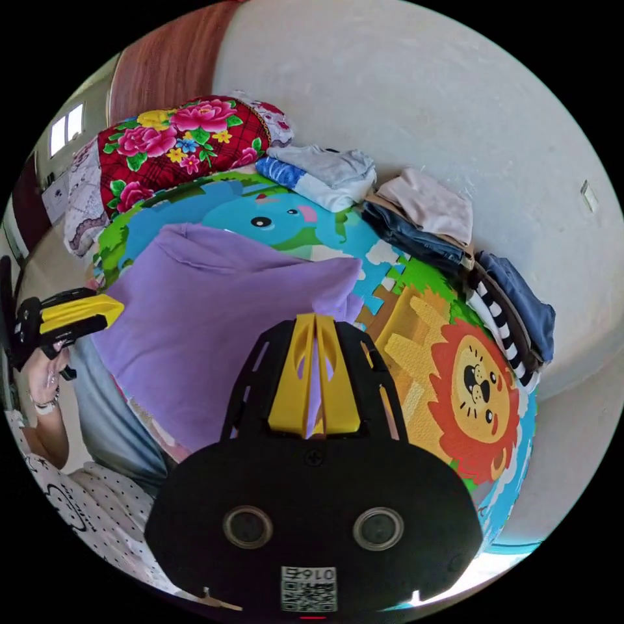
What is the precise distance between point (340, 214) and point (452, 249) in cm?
35.5

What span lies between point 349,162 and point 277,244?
1.639 feet

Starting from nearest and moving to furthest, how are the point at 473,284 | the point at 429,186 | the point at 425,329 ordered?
the point at 425,329 → the point at 473,284 → the point at 429,186

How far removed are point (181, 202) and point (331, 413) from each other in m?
0.659

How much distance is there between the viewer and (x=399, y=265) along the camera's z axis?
1.437ft

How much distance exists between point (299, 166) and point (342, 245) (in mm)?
383

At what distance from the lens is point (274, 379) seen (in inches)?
2.97

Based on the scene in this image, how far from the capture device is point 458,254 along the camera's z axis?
40.2 cm

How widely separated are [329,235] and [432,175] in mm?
644

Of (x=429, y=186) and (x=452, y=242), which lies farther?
(x=429, y=186)

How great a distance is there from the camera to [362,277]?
1.249 feet

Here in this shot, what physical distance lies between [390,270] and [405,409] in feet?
1.034

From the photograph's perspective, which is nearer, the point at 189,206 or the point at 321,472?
the point at 321,472

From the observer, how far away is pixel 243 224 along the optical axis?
1.311ft

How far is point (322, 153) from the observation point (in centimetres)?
58.5

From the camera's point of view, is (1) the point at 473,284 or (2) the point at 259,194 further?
(2) the point at 259,194

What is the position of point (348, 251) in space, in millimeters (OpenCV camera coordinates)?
(91, -160, 421)

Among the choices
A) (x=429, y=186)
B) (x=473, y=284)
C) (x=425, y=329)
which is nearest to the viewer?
(x=425, y=329)

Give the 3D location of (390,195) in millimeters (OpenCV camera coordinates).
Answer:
(239, -362, 447)

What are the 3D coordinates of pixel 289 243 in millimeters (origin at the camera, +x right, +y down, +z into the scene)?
(-46, -167, 392)

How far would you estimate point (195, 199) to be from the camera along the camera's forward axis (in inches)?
16.91

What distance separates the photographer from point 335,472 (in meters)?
0.040

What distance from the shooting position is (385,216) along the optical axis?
0.459 metres
